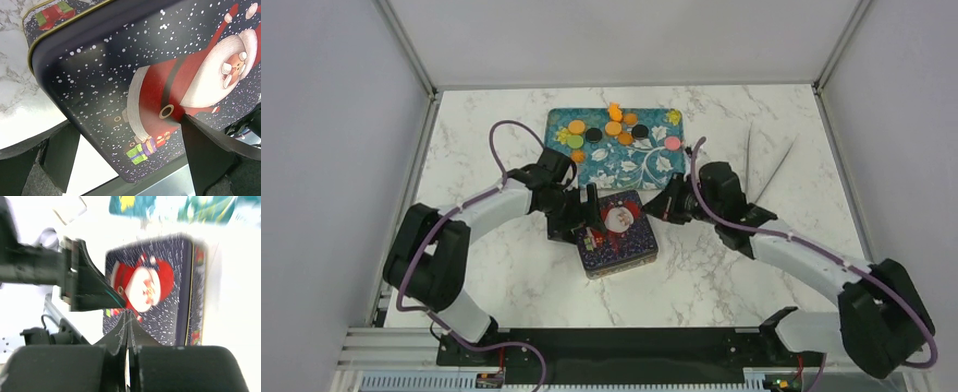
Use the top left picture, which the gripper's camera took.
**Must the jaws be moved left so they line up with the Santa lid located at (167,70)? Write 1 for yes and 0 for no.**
0

